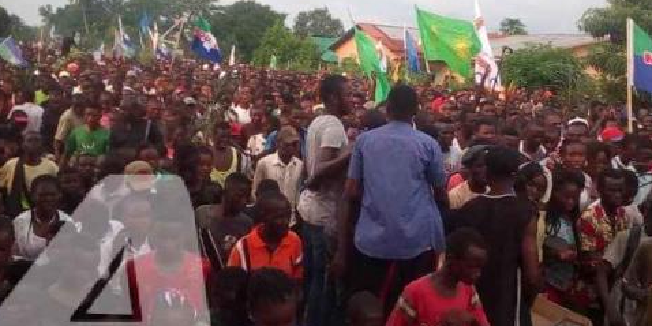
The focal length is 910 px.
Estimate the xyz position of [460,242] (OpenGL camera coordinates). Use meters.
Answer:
(0.56, -0.33, -3.73)

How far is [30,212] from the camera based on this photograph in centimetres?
515

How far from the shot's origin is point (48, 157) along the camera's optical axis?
23.6 ft

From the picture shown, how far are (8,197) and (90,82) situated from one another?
5042 mm

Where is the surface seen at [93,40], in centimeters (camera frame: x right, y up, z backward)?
(-1598, 847, -6349)

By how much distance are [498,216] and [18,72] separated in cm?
1520

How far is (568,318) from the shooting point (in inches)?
174

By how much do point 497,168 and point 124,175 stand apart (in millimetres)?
2639

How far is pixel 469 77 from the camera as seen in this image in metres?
16.9

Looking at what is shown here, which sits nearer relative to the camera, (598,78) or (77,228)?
(77,228)

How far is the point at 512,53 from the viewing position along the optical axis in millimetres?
29671

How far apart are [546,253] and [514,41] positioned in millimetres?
50566

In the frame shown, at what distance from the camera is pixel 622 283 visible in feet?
14.2

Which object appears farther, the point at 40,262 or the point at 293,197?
the point at 293,197

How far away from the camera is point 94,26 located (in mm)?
81063

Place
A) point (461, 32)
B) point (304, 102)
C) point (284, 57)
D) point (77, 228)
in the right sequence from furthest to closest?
point (284, 57), point (461, 32), point (304, 102), point (77, 228)

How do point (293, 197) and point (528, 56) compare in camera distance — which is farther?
point (528, 56)

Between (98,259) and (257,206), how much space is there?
0.84 meters

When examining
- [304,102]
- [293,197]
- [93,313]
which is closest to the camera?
[93,313]

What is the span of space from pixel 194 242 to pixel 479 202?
1452mm

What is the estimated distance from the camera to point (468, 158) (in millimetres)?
5064

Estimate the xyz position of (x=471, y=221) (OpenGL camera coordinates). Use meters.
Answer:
(0.69, -0.28, -4.25)

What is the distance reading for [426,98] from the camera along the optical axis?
58.5 feet
